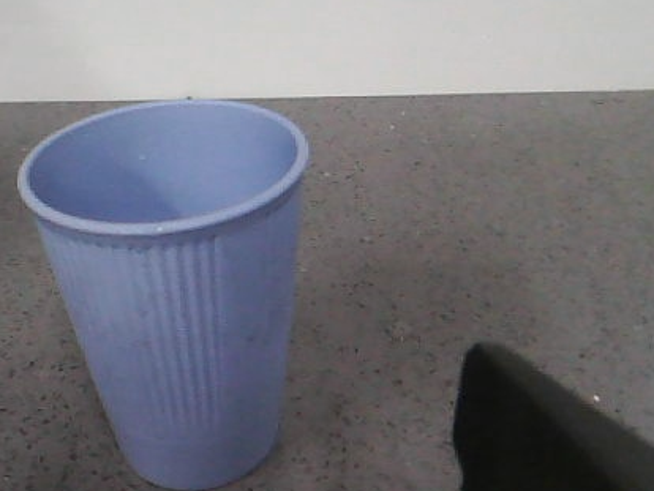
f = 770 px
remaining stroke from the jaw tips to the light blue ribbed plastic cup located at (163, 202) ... 6 in
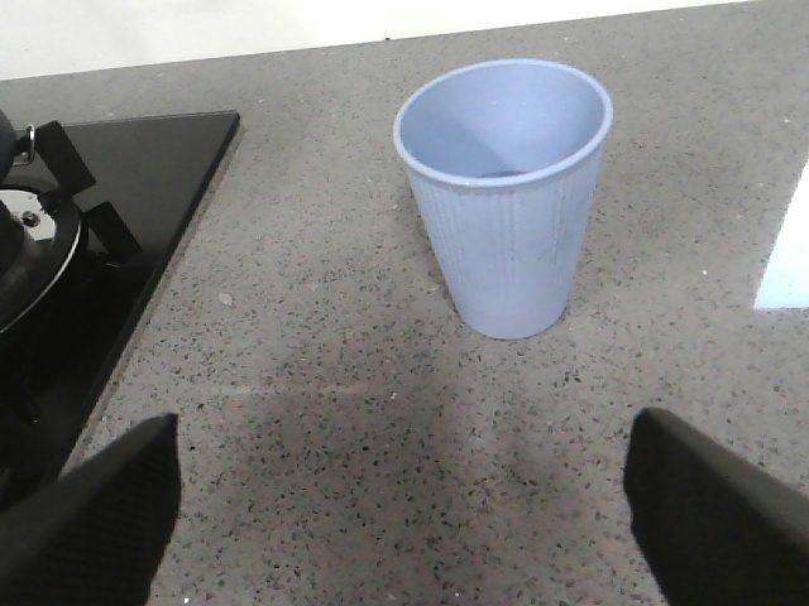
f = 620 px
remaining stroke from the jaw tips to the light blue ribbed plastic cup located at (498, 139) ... 7 in
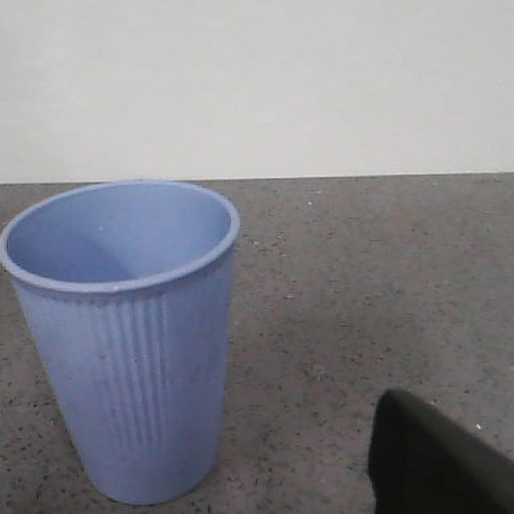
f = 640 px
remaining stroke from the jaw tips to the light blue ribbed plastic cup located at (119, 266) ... 6 in
